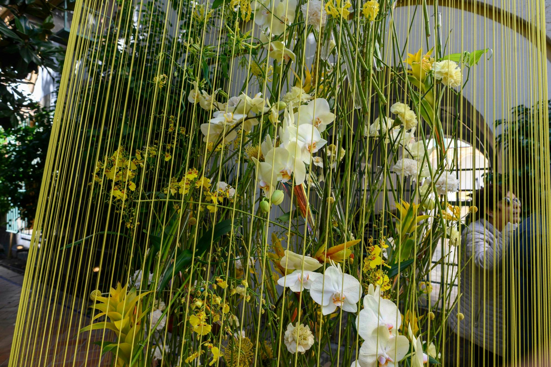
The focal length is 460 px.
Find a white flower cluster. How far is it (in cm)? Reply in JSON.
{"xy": [294, 145], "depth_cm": 86.7}
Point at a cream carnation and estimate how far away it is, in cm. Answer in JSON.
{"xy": [446, 183], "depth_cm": 96.7}
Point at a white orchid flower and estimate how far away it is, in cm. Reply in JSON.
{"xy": [335, 290], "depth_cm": 85.9}
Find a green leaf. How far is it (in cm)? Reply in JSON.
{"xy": [199, 250], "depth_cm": 99.0}
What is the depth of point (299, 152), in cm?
86.6
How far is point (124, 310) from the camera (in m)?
1.024
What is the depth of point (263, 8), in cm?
109.2
